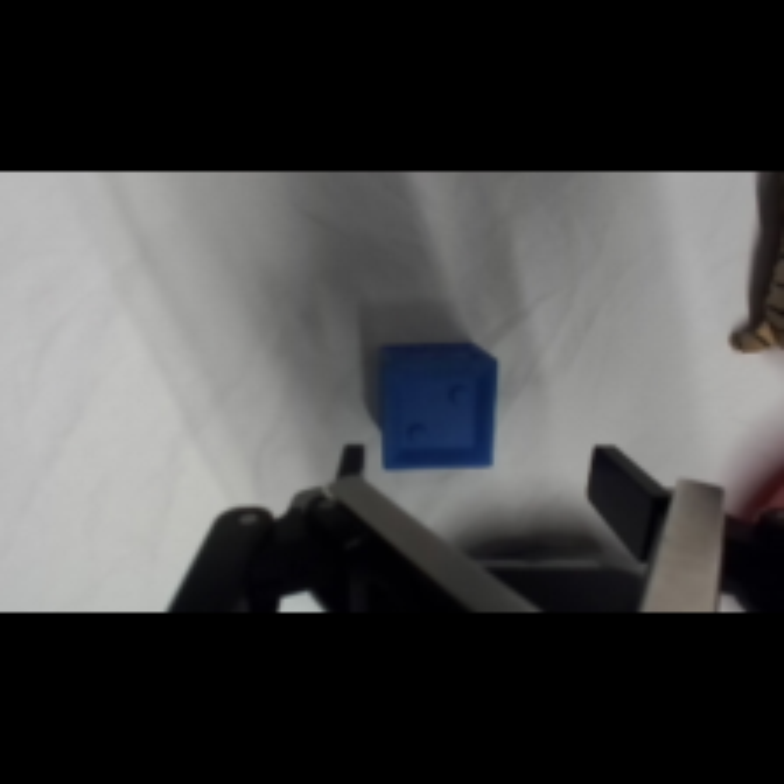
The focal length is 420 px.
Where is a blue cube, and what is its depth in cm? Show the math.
Position in the image: (435, 400)
Edges: (383, 406), (495, 406)
Size in the image = 495 − 383 = 112 px
Actual size ≈ 5.6 cm
Depth = focal length × actual size / size in the image = 420 × 5.6 / 112 = 21.0 cm
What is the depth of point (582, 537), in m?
0.28
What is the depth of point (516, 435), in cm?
26.3
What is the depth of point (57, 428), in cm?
24.6
